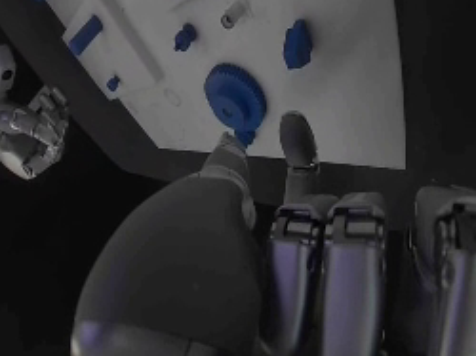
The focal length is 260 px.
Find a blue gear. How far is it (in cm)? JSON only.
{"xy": [233, 94], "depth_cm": 21.6}
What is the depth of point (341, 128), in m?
0.208
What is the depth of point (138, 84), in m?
0.285
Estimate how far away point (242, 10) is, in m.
0.168
